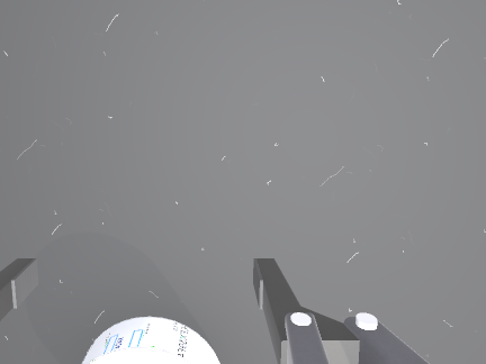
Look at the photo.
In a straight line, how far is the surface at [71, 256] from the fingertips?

0.108 meters

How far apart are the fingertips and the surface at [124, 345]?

0.092 meters

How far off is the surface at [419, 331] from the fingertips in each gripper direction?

right by 0.143 meters / down by 0.075 meters / forward by 0.081 meters

